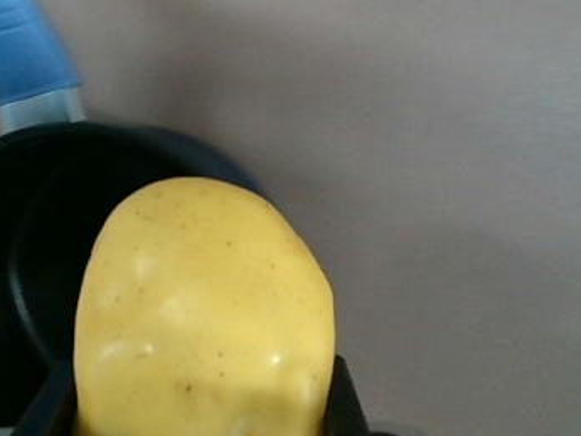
**Question:** How far away does the potato at 201,367 sit from the point where this was shot (metres)? Format: JSON
**Answer:** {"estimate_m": 0.121}

**Question:** Tell me how far into the scene the surface at 253,122 sits, measured from the camera. I need it in metres. Format: JSON
**Answer:** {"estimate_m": 0.321}

**Question:** Estimate the distance between the camera and the surface at 479,371. I need it in metres. Format: JSON
**Answer:** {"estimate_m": 0.329}

**Question:** In terms of distance to the camera, which is greater: the surface at 95,298 or the surface at 546,81? Format: JSON
**Answer:** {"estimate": "surface at 546,81"}

**Question:** How far back from the lens is the surface at 516,132 (metres)? Format: JSON
**Answer:** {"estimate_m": 0.308}

**Question:** What's the distance between the potato at 201,367 and the surface at 415,371 (metres)? Format: JSON
**Answer:** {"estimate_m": 0.231}

**Question:** Is the surface at 415,371 less than 0.5 meters away from where the picture was taken? Format: JSON
**Answer:** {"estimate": true}

